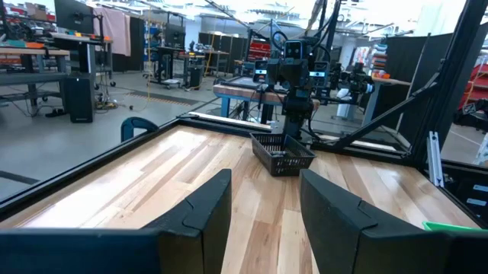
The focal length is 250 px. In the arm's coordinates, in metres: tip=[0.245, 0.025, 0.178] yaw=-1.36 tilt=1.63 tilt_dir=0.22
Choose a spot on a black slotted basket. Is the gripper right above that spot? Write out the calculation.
Black slotted basket: at (284, 166)
Going straight down, the gripper lands: below the image
Gap right in the image ≈ 0.090 m
Gap up in the image ≈ 0.404 m
Image right, in the arm's axes = (cos(yaw), sin(yaw)) = (cos(-1.36), sin(-1.36)) = (0.209, -0.978)
Image up, in the arm's axes = (-sin(yaw), cos(yaw)) = (0.978, 0.209)
Move = gap right * image right + gap up * image up = 0.090 * (0.209, -0.978) + 0.404 * (0.978, 0.209) = (0.414, -0.004) m
Goal = tip + move = (0.245, 0.025) + (0.414, -0.004) = (0.659, 0.021) m
Length of the move = sqrt(0.414^2 + (-0.004)^2) = 0.414 m
Lined up (within 0.02 m)? 0.414 >= 0.02, so no
